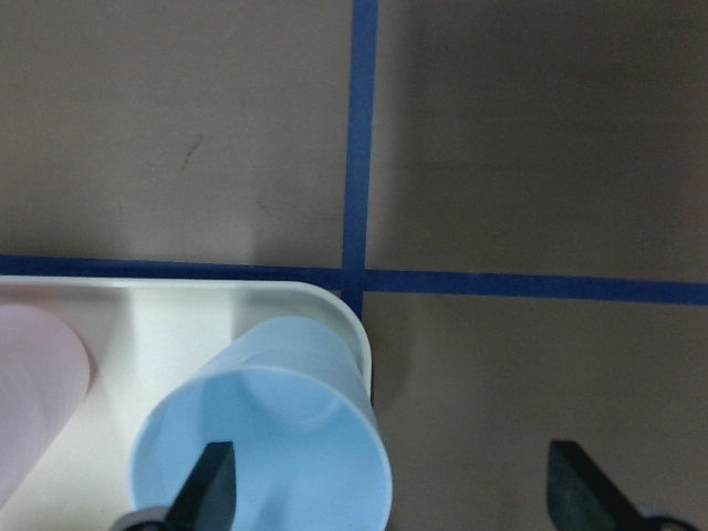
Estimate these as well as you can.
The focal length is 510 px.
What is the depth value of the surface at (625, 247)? Close to 22.0 centimeters.
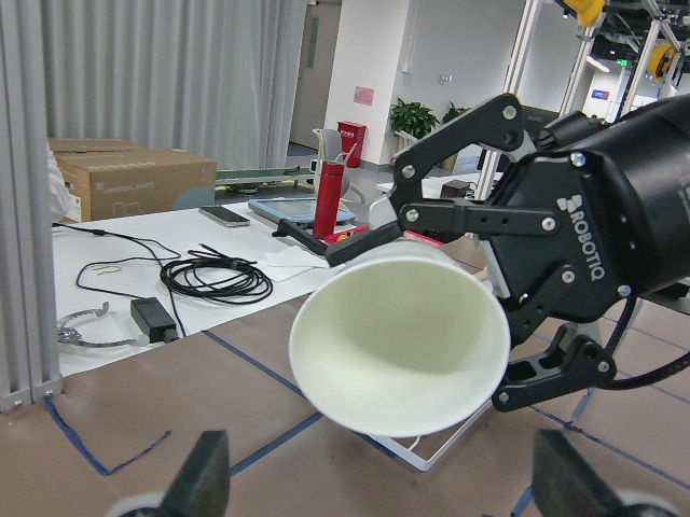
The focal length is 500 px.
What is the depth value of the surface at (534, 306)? Close to 22.5 centimeters.
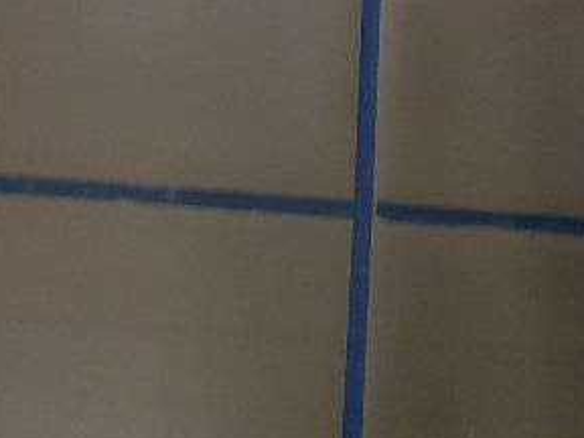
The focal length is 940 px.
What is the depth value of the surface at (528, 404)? Close to 47.0 centimeters.
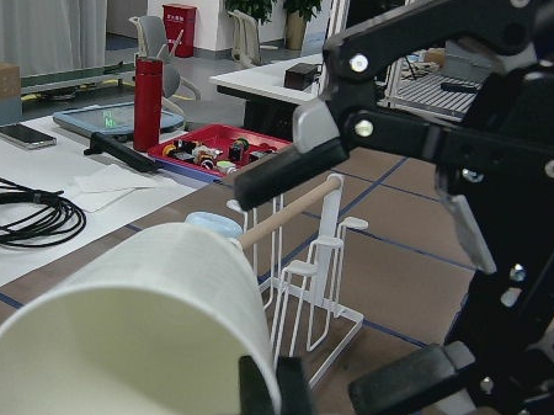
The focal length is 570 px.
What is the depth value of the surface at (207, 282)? Close to 15.3 centimeters.
